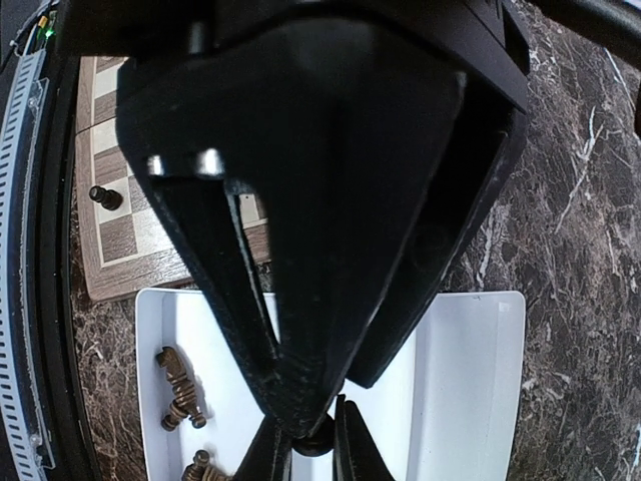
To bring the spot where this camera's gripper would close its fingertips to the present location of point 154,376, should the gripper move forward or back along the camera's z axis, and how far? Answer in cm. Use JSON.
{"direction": "forward", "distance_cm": 12.4}

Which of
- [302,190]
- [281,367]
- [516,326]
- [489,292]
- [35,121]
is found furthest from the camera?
[35,121]

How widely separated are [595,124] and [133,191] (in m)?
0.443

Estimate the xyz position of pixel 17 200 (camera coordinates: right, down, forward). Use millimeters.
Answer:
(-290, -40, 251)

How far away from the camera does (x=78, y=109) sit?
0.238 meters

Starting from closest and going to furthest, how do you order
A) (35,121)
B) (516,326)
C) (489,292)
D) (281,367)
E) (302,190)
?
1. (302,190)
2. (281,367)
3. (516,326)
4. (489,292)
5. (35,121)

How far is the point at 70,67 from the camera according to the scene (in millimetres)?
274

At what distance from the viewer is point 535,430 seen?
22.4cm

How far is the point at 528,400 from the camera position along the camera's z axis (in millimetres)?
229

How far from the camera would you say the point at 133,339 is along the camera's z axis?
23.8cm

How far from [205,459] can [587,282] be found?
355 millimetres

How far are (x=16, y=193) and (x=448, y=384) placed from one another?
426 mm

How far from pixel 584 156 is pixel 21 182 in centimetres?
55.9

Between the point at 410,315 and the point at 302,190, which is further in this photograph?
the point at 410,315

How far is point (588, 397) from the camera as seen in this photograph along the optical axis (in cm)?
22.6

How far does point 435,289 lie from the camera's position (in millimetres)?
68

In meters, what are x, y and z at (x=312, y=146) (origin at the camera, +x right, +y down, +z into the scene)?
(0.000, -0.010, 0.035)

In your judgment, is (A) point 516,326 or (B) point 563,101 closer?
(A) point 516,326

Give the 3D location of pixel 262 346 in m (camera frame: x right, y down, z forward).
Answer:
(-0.011, 0.023, 0.072)

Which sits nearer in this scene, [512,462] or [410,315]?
[410,315]

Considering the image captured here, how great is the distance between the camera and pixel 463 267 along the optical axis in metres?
0.245

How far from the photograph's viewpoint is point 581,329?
0.774ft

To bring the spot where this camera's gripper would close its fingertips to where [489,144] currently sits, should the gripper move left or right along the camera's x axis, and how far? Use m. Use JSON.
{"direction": "right", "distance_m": 0.032}

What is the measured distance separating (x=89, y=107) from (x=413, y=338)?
32.3 cm

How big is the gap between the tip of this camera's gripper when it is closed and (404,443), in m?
0.178

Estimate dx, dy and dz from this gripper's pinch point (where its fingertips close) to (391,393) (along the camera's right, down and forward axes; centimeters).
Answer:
(5.8, 5.8, 13.5)

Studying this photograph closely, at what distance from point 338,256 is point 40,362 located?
0.334 metres
